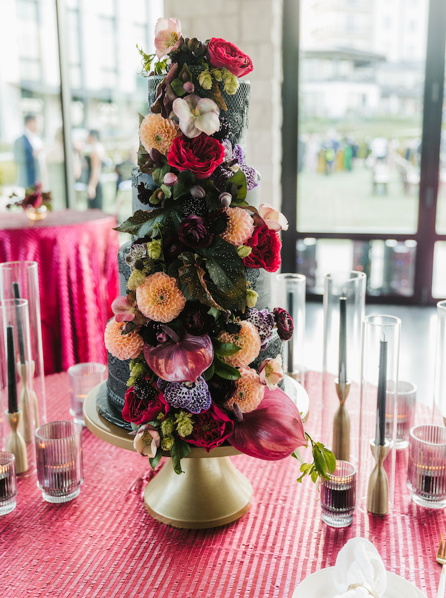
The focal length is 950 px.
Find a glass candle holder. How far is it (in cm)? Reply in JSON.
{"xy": [378, 410], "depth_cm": 139.3}
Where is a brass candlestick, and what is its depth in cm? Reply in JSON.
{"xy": [26, 402], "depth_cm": 158.1}
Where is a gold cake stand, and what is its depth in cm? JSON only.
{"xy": [199, 474], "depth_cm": 143.0}
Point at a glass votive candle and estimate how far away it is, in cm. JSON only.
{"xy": [59, 461], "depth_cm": 142.2}
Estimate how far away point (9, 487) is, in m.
1.418
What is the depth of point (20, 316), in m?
1.536
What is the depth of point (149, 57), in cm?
136.3
